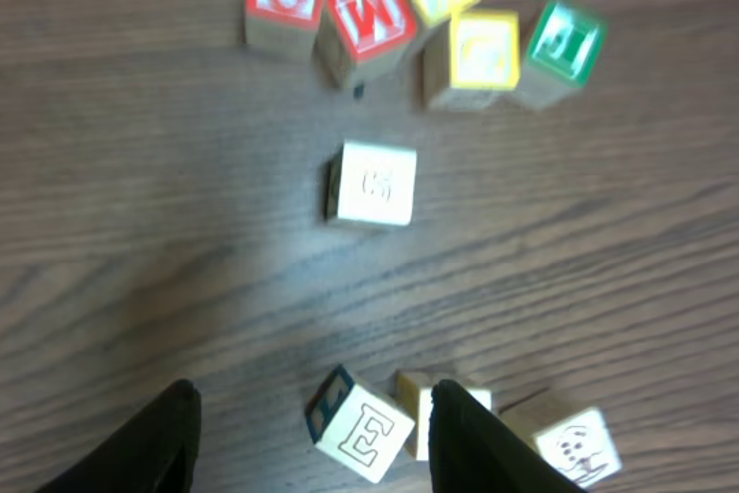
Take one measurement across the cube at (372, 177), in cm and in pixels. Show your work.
Physical size ≈ 3.2 cm
Opposite edges: (367, 225), (376, 146)
Size in the image = √((376 − 367)² + (225 − 146)²) = 80 px
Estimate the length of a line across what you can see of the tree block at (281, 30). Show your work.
Physical size ≈ 3.1 cm
Opposite edges: (245, 30), (318, 30)
Size in the image = 318 − 245 = 73 px
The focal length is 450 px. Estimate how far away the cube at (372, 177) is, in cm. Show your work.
Distance from the camera = focal length × physical size ÷ size in the image = 450 × 3.2 ÷ 80 = 18.0 cm
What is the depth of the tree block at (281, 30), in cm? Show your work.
Distance from the camera = focal length × physical size ÷ size in the image = 450 × 3.1 ÷ 73 = 19.1 cm
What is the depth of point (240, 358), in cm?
20.1
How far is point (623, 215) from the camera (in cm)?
22.4
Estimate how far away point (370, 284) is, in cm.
20.9
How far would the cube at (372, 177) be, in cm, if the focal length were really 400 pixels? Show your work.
Distance from the camera = focal length × physical size ÷ size in the image = 400 × 3.2 ÷ 80 = 16.0 cm
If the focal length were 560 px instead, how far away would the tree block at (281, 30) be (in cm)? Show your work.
Distance from the camera = focal length × physical size ÷ size in the image = 560 × 3.1 ÷ 73 = 23.8 cm
